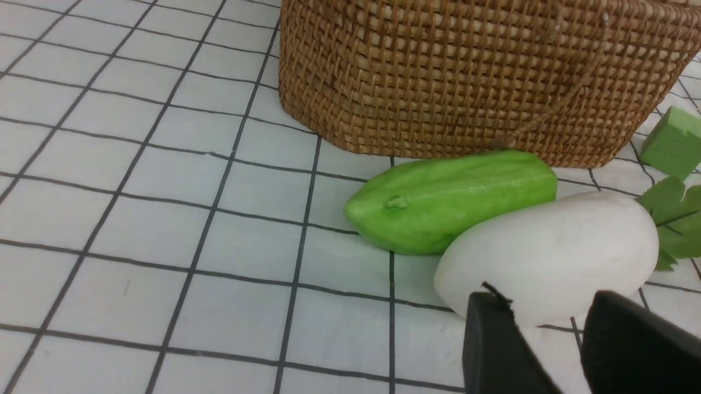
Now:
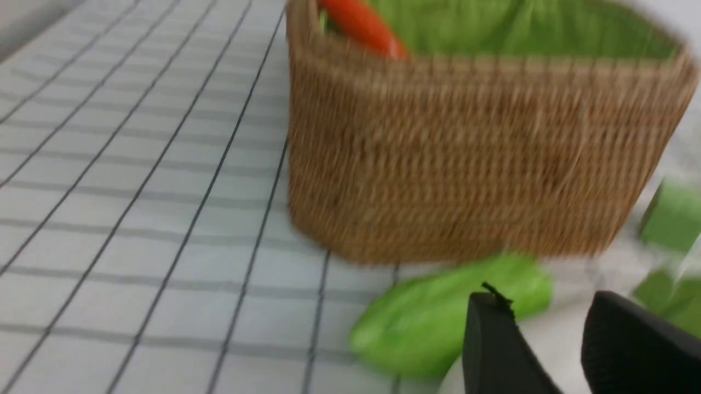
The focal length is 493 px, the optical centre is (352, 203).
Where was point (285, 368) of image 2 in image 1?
[276, 234]
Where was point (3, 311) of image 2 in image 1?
out of view
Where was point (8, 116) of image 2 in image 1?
out of view
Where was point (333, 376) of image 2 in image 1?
[325, 246]
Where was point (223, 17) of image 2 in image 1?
out of view
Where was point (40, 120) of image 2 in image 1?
out of view
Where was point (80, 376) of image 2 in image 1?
[56, 223]
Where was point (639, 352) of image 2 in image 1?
on the gripper
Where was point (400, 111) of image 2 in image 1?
out of view
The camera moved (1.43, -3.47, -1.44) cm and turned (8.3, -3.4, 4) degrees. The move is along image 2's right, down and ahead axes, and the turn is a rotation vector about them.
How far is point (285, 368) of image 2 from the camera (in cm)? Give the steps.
Same point in image 1: (276, 234)
Lens distortion: small
Corrected for the turn = (276, 234) rotated by (-8.3, 3.4, -4) degrees = (309, 311)
Parallax in y = 311 - 368 = -57 px
Pixels from centre = 311 - 203 = 108 px
Depth = (focal length * move down - pixels from centre * move ahead) / parallax = (493 * (-3.47) - 108 * (-1.44)) / (-57) = (-1710.71 - (-155.52)) / (-57) = -1555.19 / (-57) = 27.3 cm
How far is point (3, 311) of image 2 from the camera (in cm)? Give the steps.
Same point in image 1: out of view, so can't triangulate
Estimated depth: about 26.9 cm
